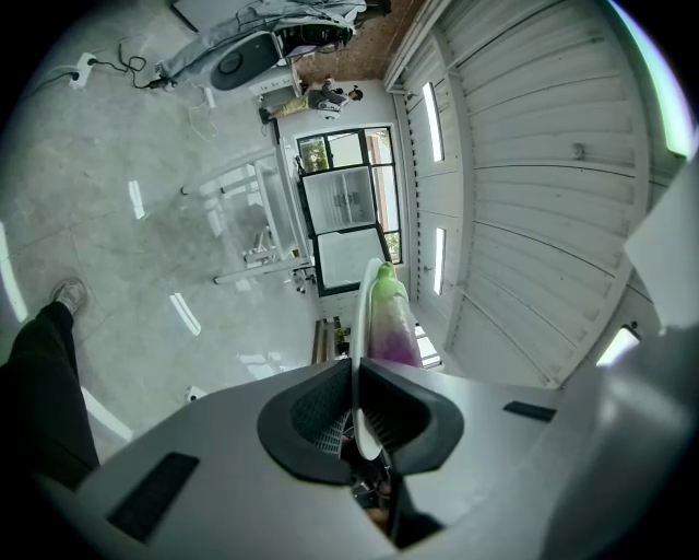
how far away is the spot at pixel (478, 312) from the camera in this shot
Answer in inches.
approx. 89.3in
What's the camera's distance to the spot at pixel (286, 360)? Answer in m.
approx. 1.998m
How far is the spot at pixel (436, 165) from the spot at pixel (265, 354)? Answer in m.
approx. 3.938m
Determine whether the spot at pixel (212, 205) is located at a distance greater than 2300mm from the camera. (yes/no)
no
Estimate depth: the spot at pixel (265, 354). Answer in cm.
approx. 155.9cm
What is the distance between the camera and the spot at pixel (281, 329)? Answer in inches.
approx. 80.8in
